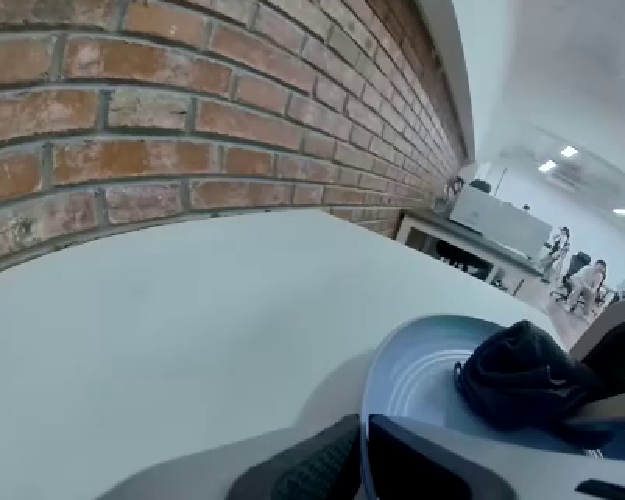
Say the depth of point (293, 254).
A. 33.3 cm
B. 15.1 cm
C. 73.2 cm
A
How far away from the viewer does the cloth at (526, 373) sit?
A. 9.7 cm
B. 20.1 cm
A
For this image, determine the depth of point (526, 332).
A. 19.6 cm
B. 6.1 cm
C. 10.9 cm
C
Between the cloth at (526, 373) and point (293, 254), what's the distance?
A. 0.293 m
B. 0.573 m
A
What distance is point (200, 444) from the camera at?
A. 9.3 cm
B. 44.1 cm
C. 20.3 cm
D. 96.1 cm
A
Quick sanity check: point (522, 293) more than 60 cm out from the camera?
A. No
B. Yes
B
